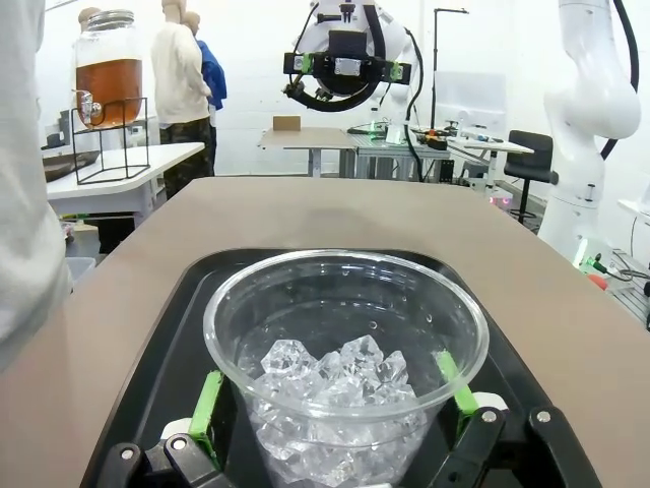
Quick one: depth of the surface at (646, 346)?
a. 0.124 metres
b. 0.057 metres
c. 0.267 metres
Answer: c
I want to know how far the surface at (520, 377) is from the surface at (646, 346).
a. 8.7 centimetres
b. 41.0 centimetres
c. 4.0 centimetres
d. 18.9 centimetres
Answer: d
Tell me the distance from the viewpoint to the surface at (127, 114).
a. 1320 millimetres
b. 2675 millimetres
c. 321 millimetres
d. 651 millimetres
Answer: d
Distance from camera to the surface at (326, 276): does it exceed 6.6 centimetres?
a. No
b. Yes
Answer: b
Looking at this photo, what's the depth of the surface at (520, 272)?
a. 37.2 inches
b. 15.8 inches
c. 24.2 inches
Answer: b
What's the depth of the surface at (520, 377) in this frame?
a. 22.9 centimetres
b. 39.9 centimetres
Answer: a
